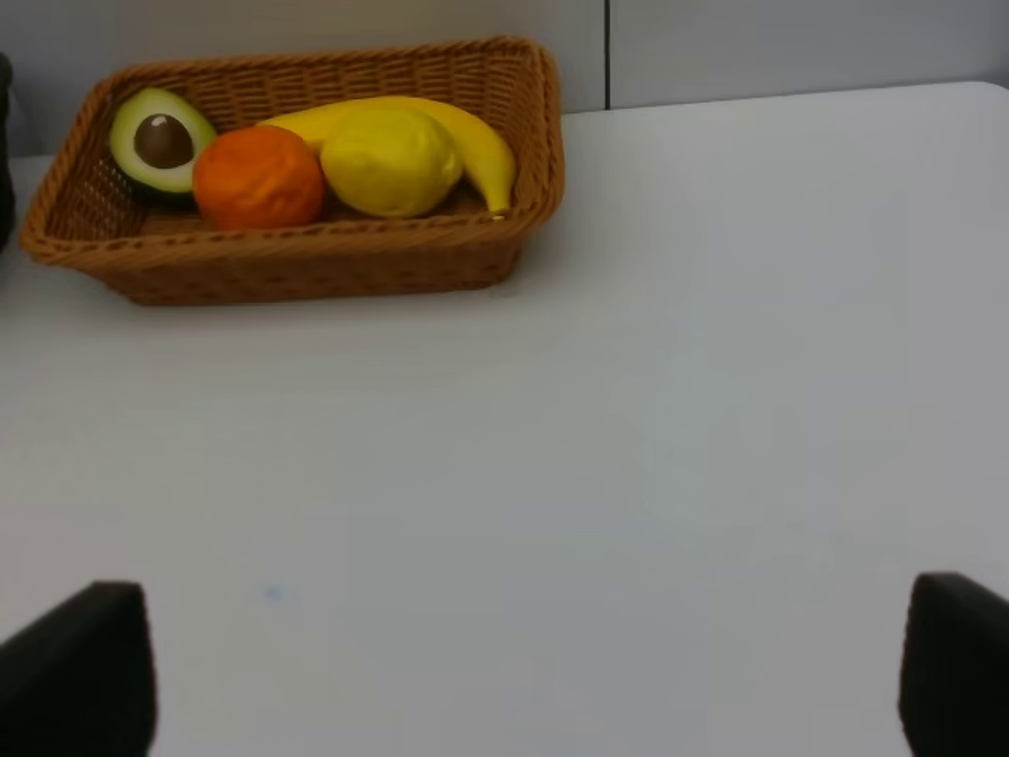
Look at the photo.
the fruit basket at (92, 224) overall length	29.5 cm.
